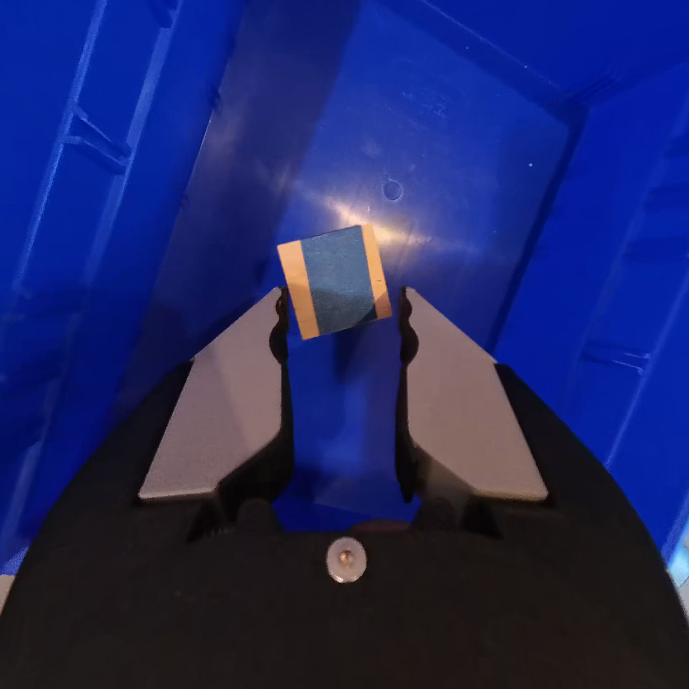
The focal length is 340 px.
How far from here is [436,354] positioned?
9.6 cm

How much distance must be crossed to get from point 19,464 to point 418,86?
0.737 feet

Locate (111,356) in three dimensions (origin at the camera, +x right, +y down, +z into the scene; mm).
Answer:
(-98, 4, 146)

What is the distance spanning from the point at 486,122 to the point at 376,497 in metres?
0.21

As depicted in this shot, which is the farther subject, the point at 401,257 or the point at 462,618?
the point at 401,257

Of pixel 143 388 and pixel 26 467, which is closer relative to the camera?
pixel 26 467

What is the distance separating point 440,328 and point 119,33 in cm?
12.0

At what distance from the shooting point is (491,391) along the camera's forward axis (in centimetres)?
8.4

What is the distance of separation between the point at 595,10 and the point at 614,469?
0.610 feet

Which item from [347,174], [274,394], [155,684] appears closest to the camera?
[155,684]

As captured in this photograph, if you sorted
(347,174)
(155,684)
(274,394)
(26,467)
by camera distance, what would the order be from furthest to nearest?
(347,174) > (26,467) > (274,394) > (155,684)

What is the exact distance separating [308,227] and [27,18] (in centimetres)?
11.3

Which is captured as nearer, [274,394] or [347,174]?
[274,394]

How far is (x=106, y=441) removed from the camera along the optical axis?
0.07 m

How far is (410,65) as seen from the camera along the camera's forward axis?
0.16 m

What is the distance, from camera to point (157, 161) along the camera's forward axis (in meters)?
0.12

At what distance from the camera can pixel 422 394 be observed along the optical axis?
8.4 cm

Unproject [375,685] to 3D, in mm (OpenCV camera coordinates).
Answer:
(4, 38, 42)

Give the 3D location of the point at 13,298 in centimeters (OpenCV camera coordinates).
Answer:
(-8.3, -1.2, 8.6)

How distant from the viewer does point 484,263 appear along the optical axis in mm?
190

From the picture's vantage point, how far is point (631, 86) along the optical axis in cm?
16.0

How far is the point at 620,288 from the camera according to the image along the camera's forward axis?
142mm

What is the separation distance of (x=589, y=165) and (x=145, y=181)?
0.21 meters
